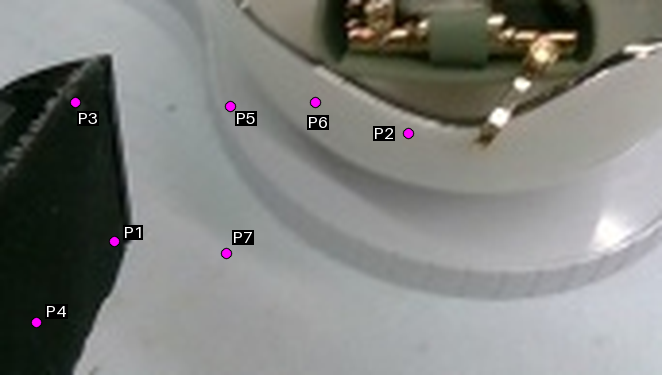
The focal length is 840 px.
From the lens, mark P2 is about 18.7 cm away.
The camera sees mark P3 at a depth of 9.6 cm.
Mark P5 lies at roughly 24.8 cm from the camera.
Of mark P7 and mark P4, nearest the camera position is mark P4.
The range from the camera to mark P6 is 19.7 cm.
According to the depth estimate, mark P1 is 10.6 cm from the camera.
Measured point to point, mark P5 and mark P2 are 7.8 cm apart.
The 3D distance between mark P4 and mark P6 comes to 12.0 cm.
